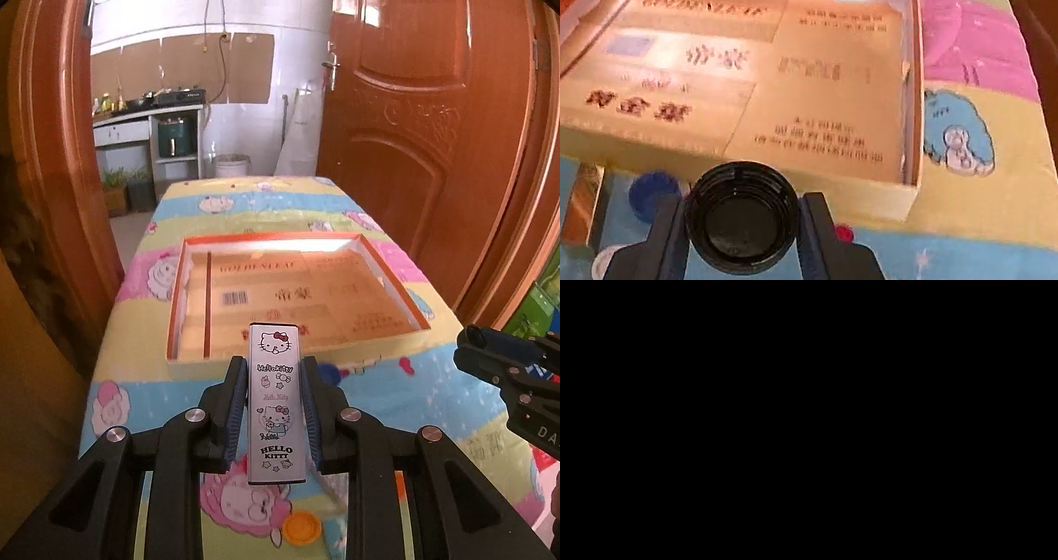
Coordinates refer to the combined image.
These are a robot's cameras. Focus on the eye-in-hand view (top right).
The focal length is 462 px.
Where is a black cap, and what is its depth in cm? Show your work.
Pixel: (743, 228)
Edge pixels: (741, 161), (741, 274)
Size in the image = 274 − 161 = 113 px
Physical size ≈ 3.1 cm
Distance from the camera = focal length × physical size / size in the image = 462 × 3.1 / 113 = 12.7 cm
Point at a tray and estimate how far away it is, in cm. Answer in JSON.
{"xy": [912, 89], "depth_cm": 29.9}
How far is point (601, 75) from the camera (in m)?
0.34
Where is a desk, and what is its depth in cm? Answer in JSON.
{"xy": [991, 255], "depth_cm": 22.5}
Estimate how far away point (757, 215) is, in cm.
12.0
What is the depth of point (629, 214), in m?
0.26
